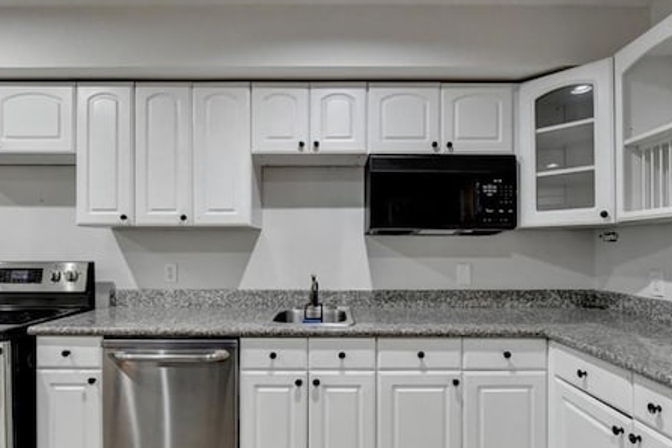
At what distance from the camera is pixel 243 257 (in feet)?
9.46

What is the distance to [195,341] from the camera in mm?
2152

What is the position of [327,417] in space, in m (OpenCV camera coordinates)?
(-0.04, 0.87, 2.18)

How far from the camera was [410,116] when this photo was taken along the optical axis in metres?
2.56

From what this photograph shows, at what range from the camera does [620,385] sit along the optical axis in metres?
1.66

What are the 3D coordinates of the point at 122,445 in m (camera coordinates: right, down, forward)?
(-0.96, 1.00, 2.14)

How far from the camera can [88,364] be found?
217 centimetres

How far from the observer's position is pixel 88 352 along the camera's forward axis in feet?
7.13

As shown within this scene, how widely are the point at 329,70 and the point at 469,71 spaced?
2.32 ft

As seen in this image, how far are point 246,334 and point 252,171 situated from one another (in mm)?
869

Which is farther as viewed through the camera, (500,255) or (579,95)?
(500,255)

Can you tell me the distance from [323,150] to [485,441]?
159 centimetres

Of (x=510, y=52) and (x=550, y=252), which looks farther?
(x=550, y=252)

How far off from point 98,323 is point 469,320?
178cm

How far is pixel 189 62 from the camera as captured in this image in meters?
2.40

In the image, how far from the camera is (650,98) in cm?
223

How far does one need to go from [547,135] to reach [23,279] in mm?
2972

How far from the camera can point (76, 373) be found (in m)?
2.17

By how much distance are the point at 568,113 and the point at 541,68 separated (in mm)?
263

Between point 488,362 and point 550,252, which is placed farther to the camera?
point 550,252

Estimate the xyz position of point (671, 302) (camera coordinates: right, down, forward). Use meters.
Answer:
(1.52, 0.36, 2.26)
